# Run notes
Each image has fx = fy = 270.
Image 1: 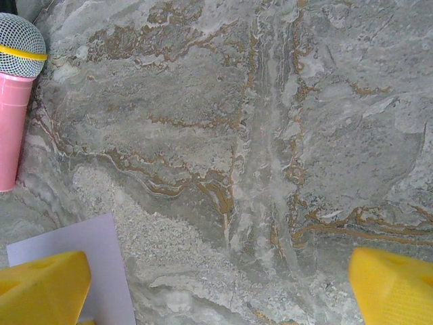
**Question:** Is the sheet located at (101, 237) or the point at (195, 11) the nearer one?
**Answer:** point at (195, 11)

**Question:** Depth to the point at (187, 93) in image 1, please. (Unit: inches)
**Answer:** 7.2

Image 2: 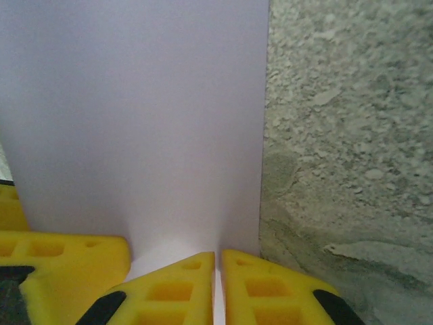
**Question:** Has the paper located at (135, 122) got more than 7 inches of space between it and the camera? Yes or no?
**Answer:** no

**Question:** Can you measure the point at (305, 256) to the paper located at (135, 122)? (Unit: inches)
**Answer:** 2.6

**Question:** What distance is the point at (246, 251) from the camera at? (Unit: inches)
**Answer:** 3.4

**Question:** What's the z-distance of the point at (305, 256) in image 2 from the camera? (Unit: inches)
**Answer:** 3.0

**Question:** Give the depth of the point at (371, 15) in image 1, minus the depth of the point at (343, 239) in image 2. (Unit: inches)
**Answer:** 2.4

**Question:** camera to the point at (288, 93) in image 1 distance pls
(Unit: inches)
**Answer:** 5.9

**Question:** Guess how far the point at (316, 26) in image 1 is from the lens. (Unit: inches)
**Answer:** 5.5

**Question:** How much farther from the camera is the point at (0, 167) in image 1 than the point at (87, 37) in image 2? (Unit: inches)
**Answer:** 7.5

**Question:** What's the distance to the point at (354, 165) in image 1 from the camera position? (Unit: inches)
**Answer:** 5.2

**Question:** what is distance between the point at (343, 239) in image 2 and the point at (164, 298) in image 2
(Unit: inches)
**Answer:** 2.0

